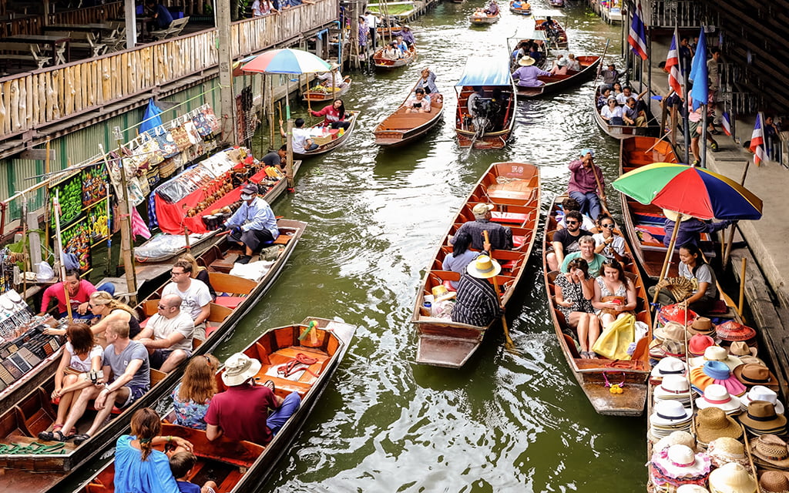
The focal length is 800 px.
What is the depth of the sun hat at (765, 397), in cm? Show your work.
Edges: (739, 399), (783, 406)
Real size ≈ 40.9 cm
Size in pixels = √((783 − 739)² + (406 − 399)²) = 45 px
Distance from the camera = focal length × real size ÷ size in pixels = 800 × 40.9 ÷ 45 = 727.1 cm
